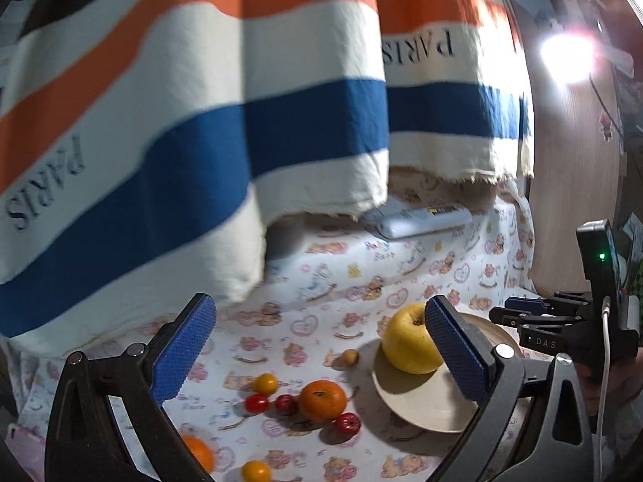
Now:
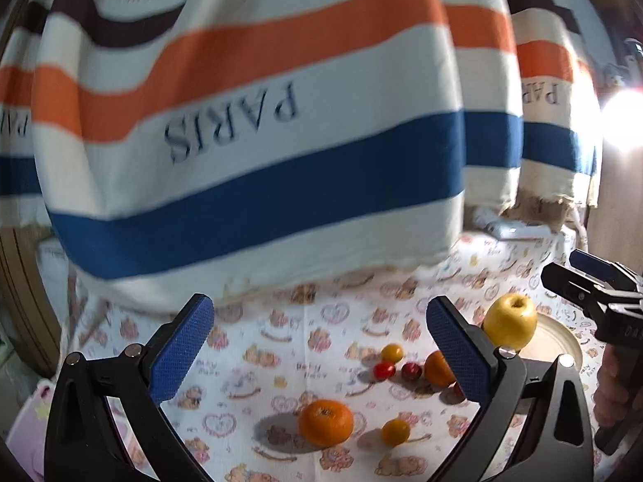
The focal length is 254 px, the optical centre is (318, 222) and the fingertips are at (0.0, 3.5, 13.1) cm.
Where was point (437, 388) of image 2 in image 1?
[317, 424]
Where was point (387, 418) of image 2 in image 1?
[252, 457]
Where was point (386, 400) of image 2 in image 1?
[257, 437]
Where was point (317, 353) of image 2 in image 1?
[197, 384]
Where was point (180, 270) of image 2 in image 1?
[47, 325]
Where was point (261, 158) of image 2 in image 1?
[69, 215]
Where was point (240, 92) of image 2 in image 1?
[48, 155]
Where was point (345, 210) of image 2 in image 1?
[136, 257]
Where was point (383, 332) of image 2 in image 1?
[260, 359]
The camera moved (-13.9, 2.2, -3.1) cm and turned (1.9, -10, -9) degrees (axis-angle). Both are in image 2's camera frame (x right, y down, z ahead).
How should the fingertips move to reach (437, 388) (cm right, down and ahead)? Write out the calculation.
Same point in image 1: (317, 424)
Lens distortion: too large to triangulate
Estimated depth ≈ 22.9 cm
Right of the camera ≈ 14.1 cm
Down from the camera ≈ 19.7 cm
Offset = (right, down, depth) − fingertips = (14.1, 19.7, 22.9) − (0.0, 3.5, 13.1) = (14.1, 16.2, 9.8) cm
Between the fingers? no
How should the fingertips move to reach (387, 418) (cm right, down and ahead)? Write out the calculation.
Same point in image 1: (252, 457)
Lens distortion: too large to triangulate
Estimated depth ≈ 19.8 cm
Right of the camera ≈ 7.1 cm
Down from the camera ≈ 20.4 cm
Offset = (right, down, depth) − fingertips = (7.1, 20.4, 19.8) − (0.0, 3.5, 13.1) = (7.1, 16.9, 6.7) cm
Between the fingers? no
